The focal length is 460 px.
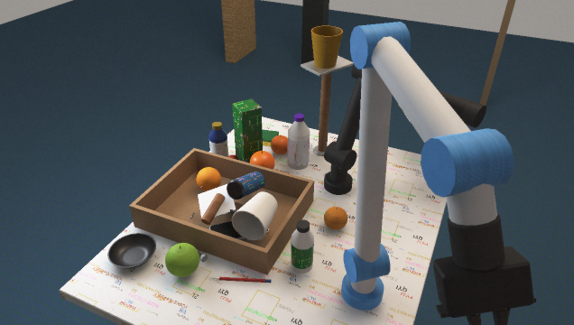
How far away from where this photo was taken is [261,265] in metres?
1.087

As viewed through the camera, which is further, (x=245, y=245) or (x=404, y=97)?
(x=245, y=245)

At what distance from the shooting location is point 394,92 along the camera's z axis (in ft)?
2.177

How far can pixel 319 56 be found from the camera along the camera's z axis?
1301mm

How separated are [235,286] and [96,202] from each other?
181.4 cm

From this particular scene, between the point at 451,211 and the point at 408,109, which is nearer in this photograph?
the point at 451,211

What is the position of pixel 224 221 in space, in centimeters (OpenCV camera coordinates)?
(-17.1, 16.1, 124.3)

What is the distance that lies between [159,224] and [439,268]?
2.589 ft

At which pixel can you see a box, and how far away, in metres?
[247,129], 1.375 metres

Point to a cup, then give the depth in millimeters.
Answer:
[326,45], 1271 millimeters

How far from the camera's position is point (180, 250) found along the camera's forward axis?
1.058 m

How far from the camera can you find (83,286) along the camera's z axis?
3.489 ft

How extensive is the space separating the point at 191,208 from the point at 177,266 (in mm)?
267

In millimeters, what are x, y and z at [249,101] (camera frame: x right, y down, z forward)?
(-114, -186, 1389)

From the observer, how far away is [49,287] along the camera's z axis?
2.105m

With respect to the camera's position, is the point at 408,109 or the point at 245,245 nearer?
the point at 408,109

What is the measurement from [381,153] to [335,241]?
1.369 ft

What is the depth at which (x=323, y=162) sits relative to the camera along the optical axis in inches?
58.31

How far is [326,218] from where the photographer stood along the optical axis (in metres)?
1.202

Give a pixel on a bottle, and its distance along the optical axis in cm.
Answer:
(218, 140), 142.0 cm
